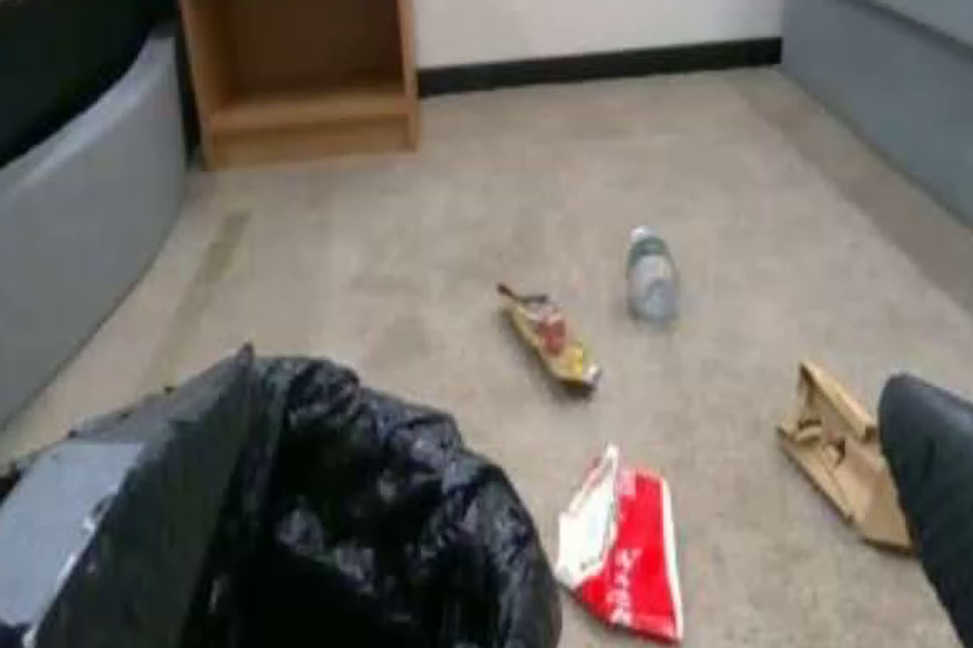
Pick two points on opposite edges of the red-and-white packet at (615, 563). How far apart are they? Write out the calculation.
Actual size ≈ 14.2 cm
Opposite edges: (603, 452), (622, 628)
Size in the image = √((622 - 603)² + (628 - 452)²) = 177 px
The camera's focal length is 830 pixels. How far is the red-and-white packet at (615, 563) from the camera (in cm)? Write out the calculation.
Depth = focal length × actual size / size in the image = 830 × 14.2 / 177 = 66.6 cm
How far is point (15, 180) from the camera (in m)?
0.929
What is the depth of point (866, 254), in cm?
112.1
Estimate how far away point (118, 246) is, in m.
1.114
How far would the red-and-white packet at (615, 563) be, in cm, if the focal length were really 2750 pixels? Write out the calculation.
Depth = focal length × actual size / size in the image = 2750 × 14.2 / 177 = 220.6 cm
